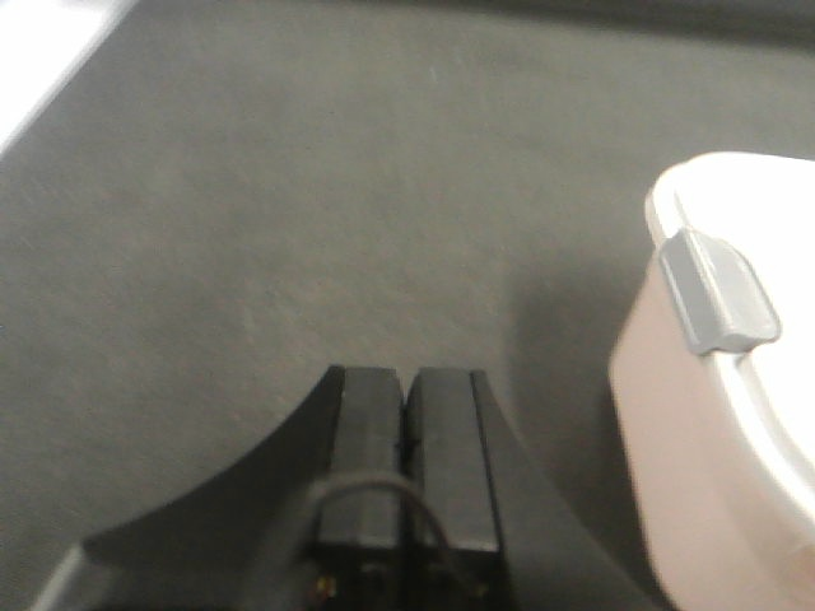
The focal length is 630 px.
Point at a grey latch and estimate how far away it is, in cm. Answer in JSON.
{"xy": [716, 294], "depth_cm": 25.9}
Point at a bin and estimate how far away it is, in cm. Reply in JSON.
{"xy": [713, 484], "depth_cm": 26.6}
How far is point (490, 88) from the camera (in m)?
0.723
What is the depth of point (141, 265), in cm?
44.6
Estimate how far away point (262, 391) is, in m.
0.379
